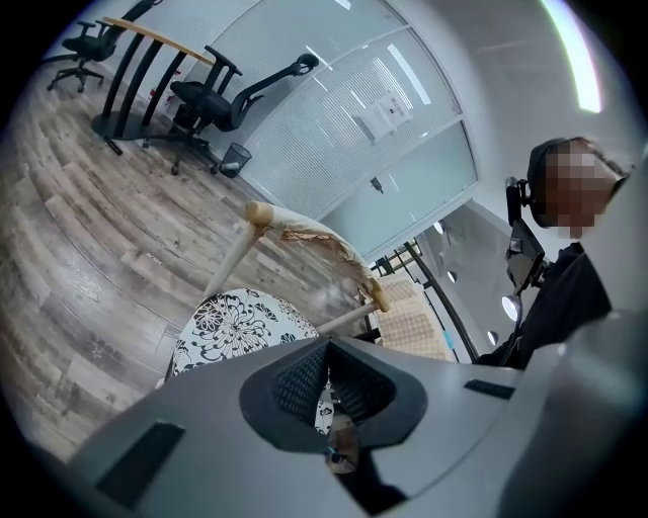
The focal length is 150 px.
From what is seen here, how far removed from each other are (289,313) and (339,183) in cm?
151.1

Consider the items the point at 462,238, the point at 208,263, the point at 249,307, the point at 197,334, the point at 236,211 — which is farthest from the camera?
the point at 462,238

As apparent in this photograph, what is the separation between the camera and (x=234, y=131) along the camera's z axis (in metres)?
1.070

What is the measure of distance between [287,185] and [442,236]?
4639 mm

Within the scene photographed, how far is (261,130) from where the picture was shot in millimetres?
1111

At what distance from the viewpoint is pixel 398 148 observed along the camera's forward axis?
4.205 ft

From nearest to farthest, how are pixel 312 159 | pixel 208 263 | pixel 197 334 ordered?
pixel 197 334 < pixel 208 263 < pixel 312 159

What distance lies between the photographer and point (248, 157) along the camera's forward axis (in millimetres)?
1179

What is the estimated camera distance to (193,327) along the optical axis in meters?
0.210

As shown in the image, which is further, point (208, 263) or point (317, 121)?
point (317, 121)

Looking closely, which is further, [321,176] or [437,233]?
[437,233]

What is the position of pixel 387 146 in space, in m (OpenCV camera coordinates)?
(0.612, -1.176, 1.273)

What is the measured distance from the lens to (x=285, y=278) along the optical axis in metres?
1.138

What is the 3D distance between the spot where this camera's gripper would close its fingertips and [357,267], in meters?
0.243

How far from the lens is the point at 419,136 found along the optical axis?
117.7 cm

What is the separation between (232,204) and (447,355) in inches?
61.32

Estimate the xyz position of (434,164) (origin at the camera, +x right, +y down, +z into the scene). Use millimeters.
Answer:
(1253, -1141, 1384)

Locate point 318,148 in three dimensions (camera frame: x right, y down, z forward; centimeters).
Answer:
(-7.6, -110.5, 128.1)

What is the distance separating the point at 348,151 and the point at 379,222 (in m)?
0.939

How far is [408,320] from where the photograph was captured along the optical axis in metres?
0.526

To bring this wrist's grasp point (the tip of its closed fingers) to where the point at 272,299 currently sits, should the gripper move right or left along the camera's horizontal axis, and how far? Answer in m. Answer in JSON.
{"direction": "left", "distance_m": 0.155}

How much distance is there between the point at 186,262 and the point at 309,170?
1.341 metres

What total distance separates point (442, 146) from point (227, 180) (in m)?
2.283

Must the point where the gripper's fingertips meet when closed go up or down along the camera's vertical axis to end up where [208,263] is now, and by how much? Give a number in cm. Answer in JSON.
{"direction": "up", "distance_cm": 4.9}

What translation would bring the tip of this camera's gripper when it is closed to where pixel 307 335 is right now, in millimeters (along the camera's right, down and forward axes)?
(-62, 154, 304)

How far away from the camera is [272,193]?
1543 mm

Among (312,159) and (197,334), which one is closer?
(197,334)
